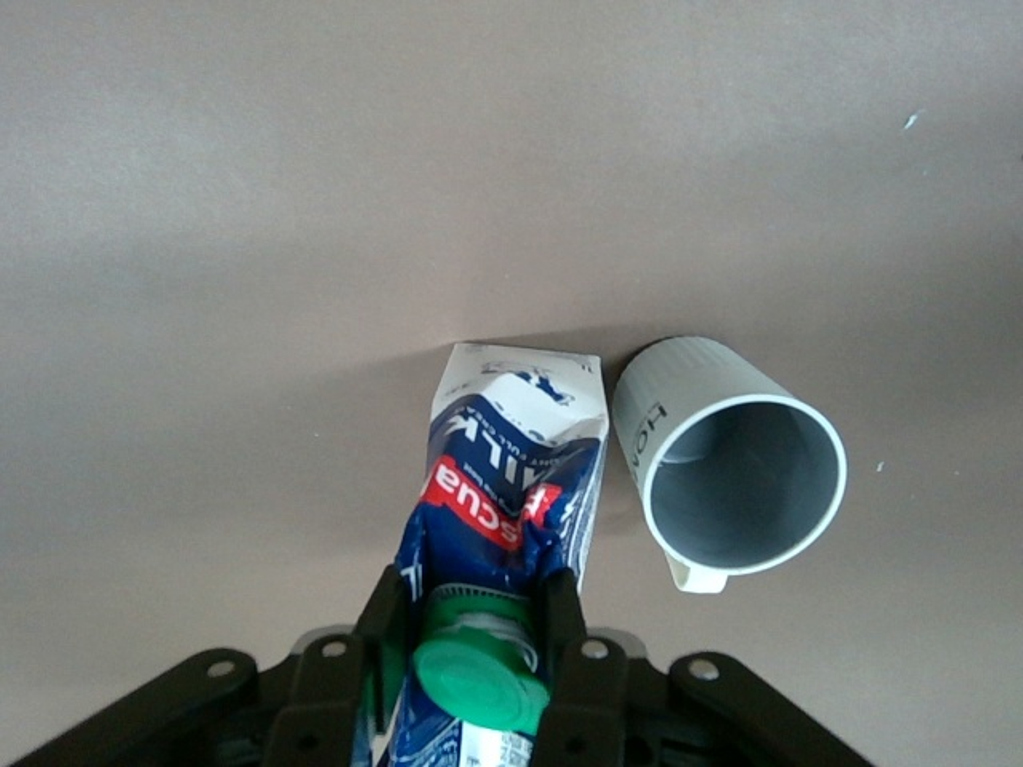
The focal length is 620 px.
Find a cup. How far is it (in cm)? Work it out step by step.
Location: (739, 476)
Edge pixels: (681, 337), (779, 563)
Span in pixels = √((779 - 681)² + (563 - 337)²) = 246 px
Physical span ≈ 11.8 cm
Distance from the camera = focal length · physical span / span in pixels = 620 · 11.8 / 246 = 29.7 cm
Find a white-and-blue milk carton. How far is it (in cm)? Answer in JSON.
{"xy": [509, 480], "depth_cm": 17.5}
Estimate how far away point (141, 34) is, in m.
0.273
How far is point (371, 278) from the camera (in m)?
0.312
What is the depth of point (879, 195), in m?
0.303
